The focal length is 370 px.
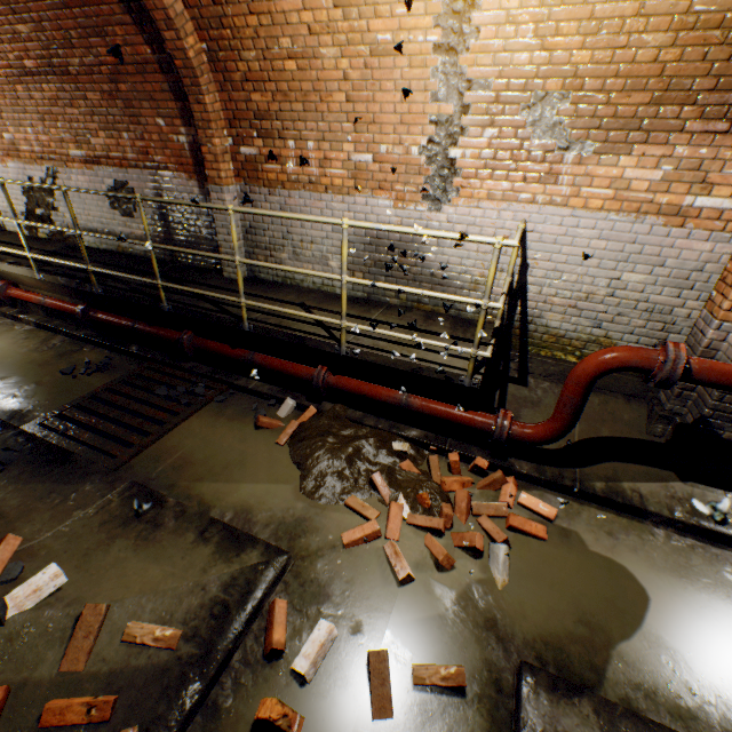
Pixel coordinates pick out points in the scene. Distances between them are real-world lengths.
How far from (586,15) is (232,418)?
4877 mm

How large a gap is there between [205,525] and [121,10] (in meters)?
5.55

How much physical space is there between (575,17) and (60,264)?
7194 millimetres

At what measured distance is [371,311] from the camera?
4.70 metres

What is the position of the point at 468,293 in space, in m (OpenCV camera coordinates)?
(1.25, -0.89, 4.48)

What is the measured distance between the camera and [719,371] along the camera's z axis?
2.66 m

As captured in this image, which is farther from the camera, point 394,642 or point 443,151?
point 443,151

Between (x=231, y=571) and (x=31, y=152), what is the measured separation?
791 cm

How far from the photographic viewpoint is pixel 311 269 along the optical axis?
519 cm

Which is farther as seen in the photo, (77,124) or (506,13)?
(77,124)

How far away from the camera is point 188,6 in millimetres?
3797

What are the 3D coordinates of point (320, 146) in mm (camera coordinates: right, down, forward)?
(-534, -2590, 4328)

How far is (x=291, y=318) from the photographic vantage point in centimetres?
439

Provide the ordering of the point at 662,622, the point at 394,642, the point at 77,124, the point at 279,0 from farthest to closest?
1. the point at 77,124
2. the point at 279,0
3. the point at 662,622
4. the point at 394,642

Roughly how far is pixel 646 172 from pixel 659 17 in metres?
1.09

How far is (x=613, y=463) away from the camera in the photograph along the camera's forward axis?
12.1ft

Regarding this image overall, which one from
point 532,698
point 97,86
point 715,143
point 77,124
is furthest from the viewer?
point 77,124

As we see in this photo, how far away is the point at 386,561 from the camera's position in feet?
9.43

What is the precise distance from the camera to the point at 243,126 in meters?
4.56

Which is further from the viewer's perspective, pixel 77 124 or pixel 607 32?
pixel 77 124

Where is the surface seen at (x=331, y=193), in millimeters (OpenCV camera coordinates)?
(-436, -2149, 4570)

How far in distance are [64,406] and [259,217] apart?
336cm

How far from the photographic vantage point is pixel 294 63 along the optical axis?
12.7ft
